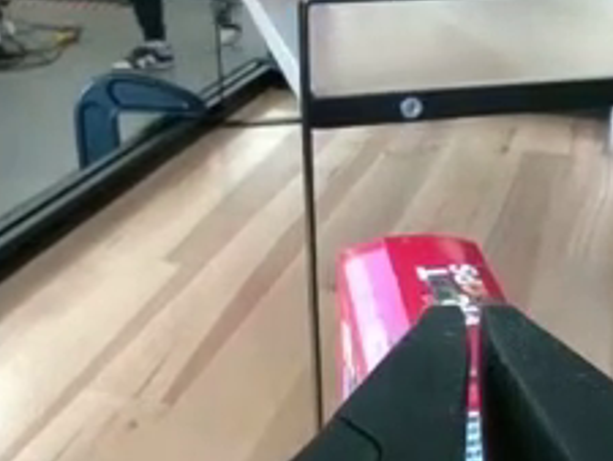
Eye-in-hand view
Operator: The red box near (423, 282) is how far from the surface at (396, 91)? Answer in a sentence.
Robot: The distance separating the surface at (396, 91) and the red box near (423, 282) is roughly 0.09 metres.
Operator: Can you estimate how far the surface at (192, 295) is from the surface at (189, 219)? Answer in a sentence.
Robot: distance from the surface at (189, 219) to the surface at (192, 295) is roughly 0.09 metres
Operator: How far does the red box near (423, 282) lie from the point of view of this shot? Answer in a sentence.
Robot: The red box near (423, 282) is at a depth of 0.23 metres.
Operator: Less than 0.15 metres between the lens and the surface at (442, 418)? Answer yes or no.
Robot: yes
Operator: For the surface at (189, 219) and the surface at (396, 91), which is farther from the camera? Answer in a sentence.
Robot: For the surface at (189, 219) versus the surface at (396, 91), the deeper object is the surface at (189, 219).
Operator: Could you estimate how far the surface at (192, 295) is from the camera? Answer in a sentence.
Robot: Measured from the camera, the surface at (192, 295) is 0.47 metres away.
